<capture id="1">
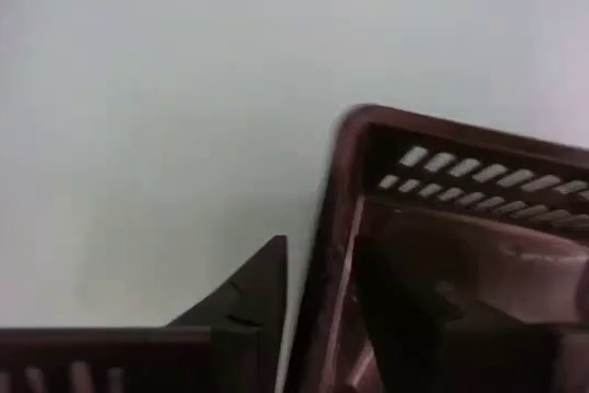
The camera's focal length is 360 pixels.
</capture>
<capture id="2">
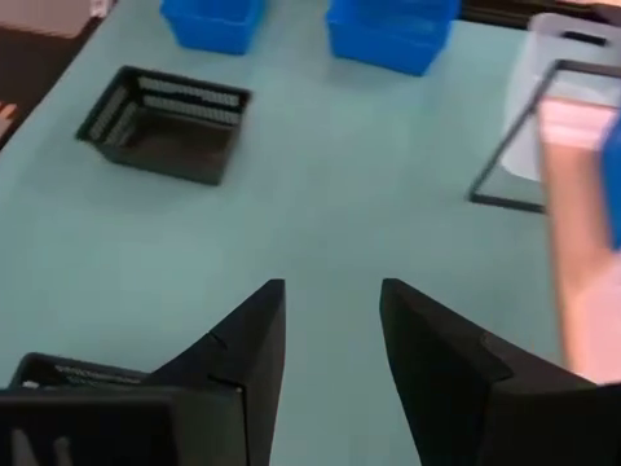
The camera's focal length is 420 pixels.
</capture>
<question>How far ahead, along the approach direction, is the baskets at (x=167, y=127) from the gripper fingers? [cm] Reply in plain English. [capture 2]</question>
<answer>The baskets at (x=167, y=127) is 41.4 centimetres ahead.</answer>
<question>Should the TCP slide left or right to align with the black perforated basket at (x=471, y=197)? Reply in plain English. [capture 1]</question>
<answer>Going by the photo, right.</answer>
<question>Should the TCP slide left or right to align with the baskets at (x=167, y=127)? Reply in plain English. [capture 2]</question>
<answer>Left, judging by the image.</answer>
